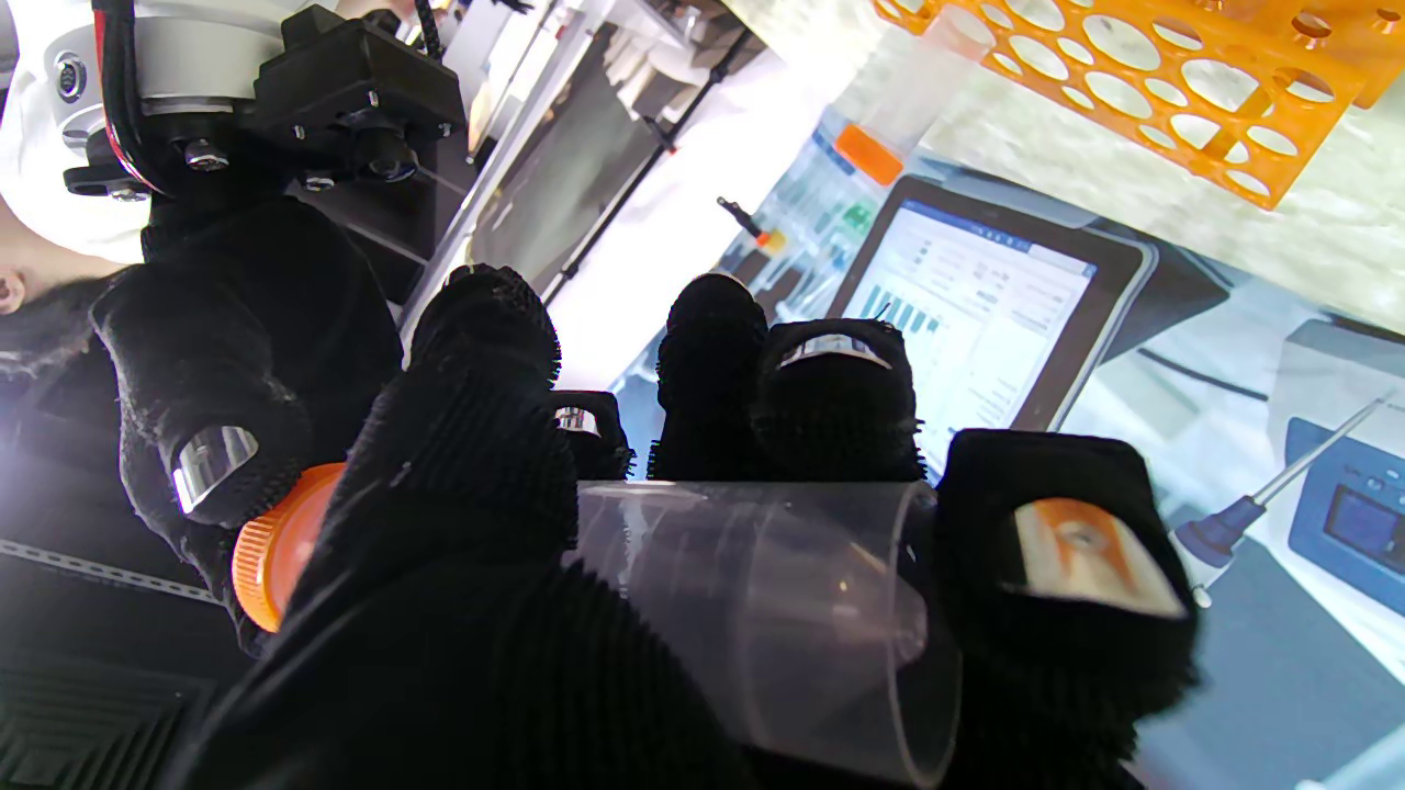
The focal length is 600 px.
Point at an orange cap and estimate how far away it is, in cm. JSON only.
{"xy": [861, 149], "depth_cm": 27.9}
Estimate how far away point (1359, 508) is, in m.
0.44
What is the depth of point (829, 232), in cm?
96.3
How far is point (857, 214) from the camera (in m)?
0.94
